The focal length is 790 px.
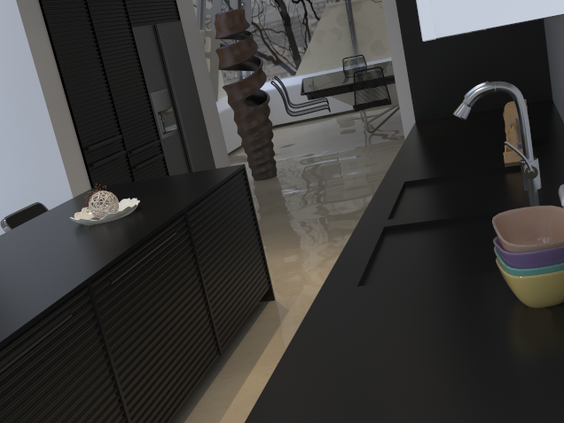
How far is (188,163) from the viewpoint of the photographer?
7.28 m

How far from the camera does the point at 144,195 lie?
428 cm

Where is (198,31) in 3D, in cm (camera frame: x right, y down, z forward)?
(-83, -179, 794)

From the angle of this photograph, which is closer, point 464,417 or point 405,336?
point 464,417

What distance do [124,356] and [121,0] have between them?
421 centimetres

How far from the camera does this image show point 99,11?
6.17m

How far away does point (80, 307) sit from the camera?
2792 mm

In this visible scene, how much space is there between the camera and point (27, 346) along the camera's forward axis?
8.10 feet

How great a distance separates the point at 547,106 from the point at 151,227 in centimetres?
235

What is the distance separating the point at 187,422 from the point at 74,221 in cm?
110

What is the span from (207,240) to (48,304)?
1376 mm

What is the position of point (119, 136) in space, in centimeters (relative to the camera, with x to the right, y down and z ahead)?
(-125, -58, 613)

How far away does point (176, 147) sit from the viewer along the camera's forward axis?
710 cm

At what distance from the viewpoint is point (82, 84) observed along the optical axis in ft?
19.0

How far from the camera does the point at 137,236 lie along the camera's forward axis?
3343mm

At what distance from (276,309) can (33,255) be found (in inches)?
64.7

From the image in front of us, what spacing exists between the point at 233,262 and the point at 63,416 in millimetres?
1743

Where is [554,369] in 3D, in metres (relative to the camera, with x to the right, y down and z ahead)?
(0.52, 0.30, 1.47)

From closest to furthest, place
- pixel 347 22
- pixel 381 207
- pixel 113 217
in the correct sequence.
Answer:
pixel 381 207 → pixel 113 217 → pixel 347 22

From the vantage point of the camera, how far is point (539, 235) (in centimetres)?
185

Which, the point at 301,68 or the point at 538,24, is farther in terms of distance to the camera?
the point at 301,68

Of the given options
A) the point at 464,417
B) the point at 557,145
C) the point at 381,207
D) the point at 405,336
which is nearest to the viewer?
the point at 464,417

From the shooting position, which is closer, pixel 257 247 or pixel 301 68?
pixel 257 247
